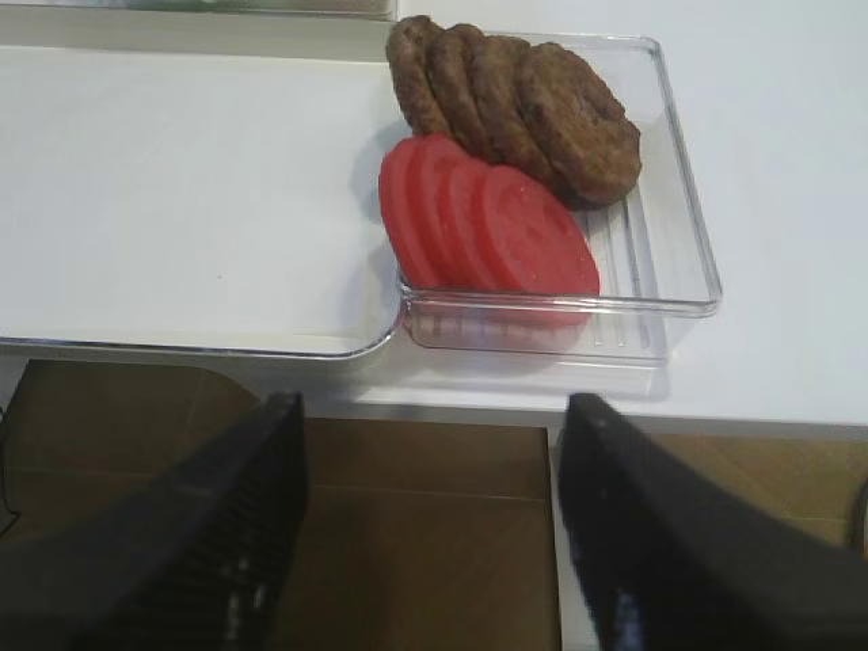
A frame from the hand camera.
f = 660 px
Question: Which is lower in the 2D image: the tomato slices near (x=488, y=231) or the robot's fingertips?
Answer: The robot's fingertips.

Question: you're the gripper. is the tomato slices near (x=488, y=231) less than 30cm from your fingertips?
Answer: Yes.

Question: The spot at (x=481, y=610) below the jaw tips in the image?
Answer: Yes.

